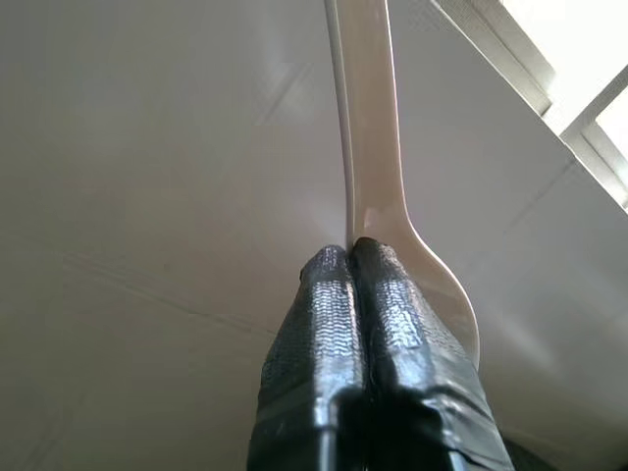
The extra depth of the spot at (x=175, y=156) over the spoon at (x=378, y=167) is 11.6 cm.
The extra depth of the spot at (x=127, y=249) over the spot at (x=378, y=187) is 13.8 cm.
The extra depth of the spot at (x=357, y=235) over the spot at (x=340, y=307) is 4.8 cm.
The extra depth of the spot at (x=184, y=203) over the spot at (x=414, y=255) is 12.4 cm.
